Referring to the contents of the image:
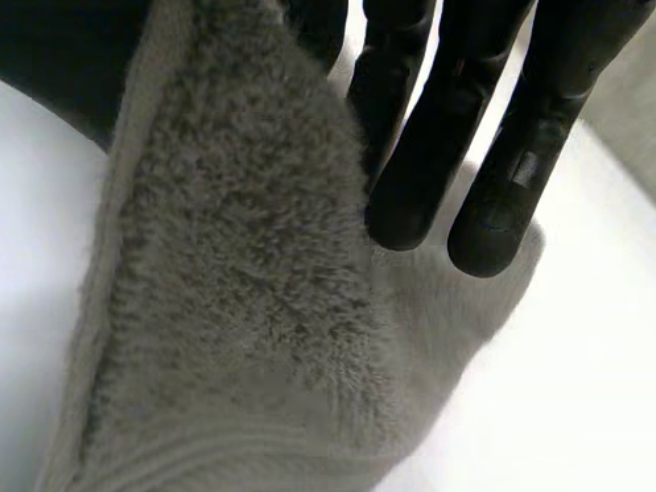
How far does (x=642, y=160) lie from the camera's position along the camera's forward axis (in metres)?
0.62

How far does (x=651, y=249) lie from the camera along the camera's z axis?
0.54 m

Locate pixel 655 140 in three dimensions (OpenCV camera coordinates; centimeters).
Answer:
(38.2, -12.3, 61.0)

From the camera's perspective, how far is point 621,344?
0.42 meters

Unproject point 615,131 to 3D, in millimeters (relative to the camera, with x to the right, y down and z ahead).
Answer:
(351, -140, 639)

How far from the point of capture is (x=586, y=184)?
55.0cm

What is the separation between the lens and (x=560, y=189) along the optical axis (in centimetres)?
51.1

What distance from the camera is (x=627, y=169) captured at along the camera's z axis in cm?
63.6

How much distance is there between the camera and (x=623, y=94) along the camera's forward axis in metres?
0.62

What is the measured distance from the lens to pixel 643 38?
60.1cm

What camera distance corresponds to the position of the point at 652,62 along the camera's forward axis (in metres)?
0.60

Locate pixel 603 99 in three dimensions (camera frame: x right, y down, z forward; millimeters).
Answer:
(337, -179, 640)
